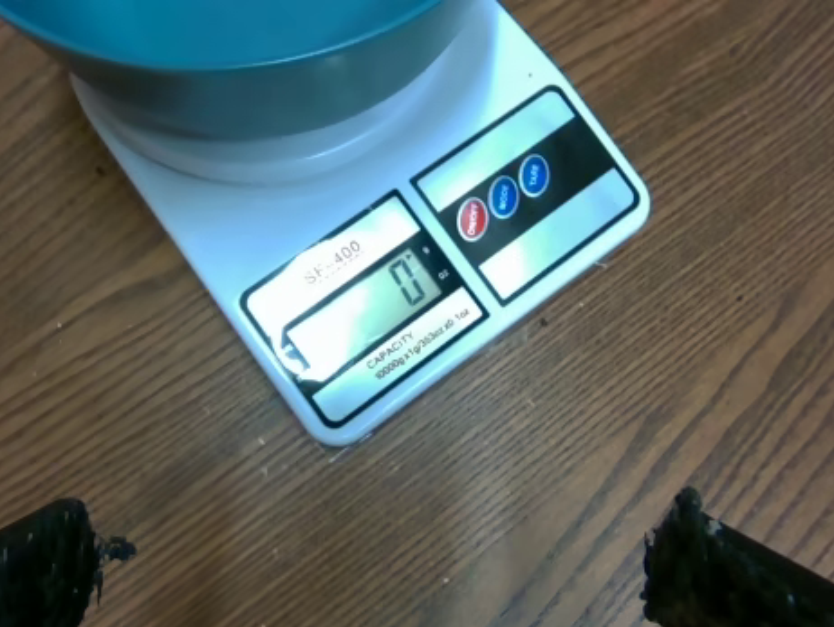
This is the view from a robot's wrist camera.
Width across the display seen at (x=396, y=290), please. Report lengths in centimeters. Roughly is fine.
Approximately 2 centimeters.

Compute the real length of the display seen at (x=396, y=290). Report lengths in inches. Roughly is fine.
close to 2 inches

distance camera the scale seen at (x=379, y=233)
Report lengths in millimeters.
Its depth is about 205 millimeters.

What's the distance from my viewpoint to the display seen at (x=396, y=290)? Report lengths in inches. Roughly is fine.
Approximately 8 inches.

